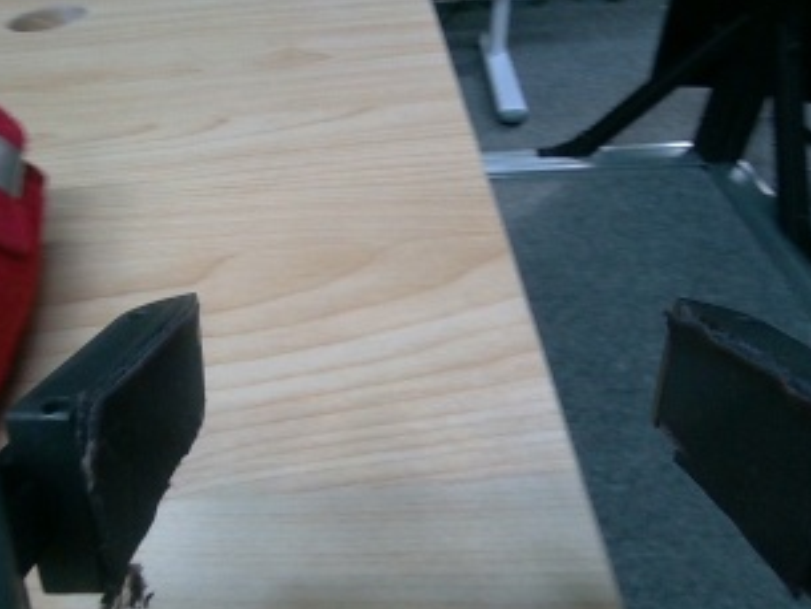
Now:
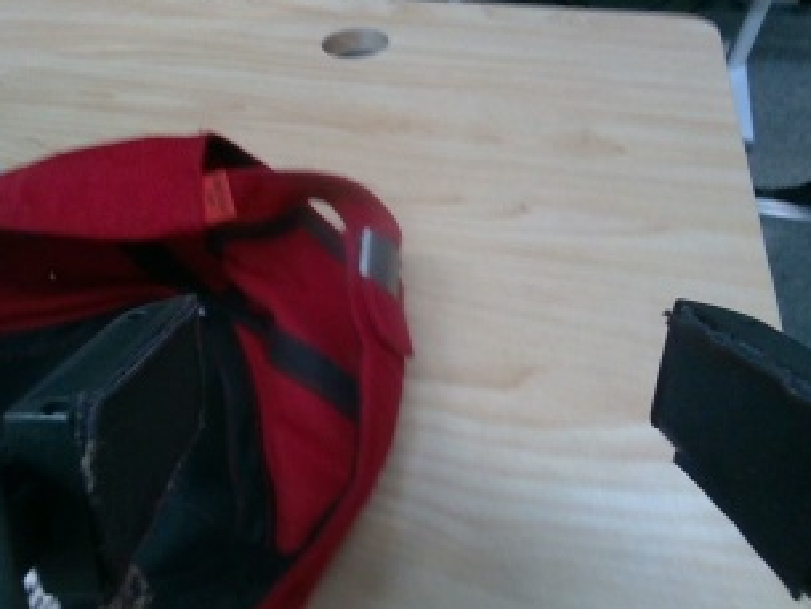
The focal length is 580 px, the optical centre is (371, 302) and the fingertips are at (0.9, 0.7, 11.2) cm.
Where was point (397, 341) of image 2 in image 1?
[7, 238]
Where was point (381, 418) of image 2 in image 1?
out of view
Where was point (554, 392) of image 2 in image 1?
[247, 274]
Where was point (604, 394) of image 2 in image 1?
[305, 264]
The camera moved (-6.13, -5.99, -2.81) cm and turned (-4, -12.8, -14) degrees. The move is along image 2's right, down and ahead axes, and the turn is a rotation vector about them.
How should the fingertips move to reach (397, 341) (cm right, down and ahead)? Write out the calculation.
Same point in image 1: (7, 238)
Lens distortion: small
Without the rotation = (7, 238) rotated by (4, 12.8, 14) degrees = (191, 141)
Disparity in x = 191 − 397 = -206 px
Pixels from centre = 191 − 371 = -180 px
Depth = (focal length × move right − pixels from centre × move ahead) ÷ disparity = (580 × (-6.13) − (-180) × (-2.81)) ÷ (-206) = (-3555.4 − 505.8) ÷ (-206) = -4061.2 ÷ (-206) = 19.7 cm
Right of the camera = (x − centre x) × depth ÷ focal length = (397 − 371) × 19.7 ÷ 580 = 0.9 cm
Down from the camera = (y − centre y) × depth ÷ focal length = (341 − 302) × 19.7 ÷ 580 = 1.3 cm
Offset = (right, down, depth) − fingertips = (0.9, 1.3, 19.7) − (0.9, 0.7, 11.2) = (0.0, 0.6, 8.5) cm
Between the fingers? no
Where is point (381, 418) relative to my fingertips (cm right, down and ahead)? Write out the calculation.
Same point in image 1: out of view, so can't triangulate
Depth ≈ 18.9 cm
Right of the camera = (x − centre x) × depth ÷ focal length = (381 − 371) × 18.9 ÷ 580 = 0.3 cm
Down from the camera = (y − centre y) × depth ÷ focal length = (418 − 302) × 18.9 ÷ 580 = 3.8 cm
Offset = (right, down, depth) − fingertips = (0.3, 3.8, 18.9) − (0.9, 0.7, 11.2) = (-0.6, 3.1, 7.7) cm
Between the fingers? no
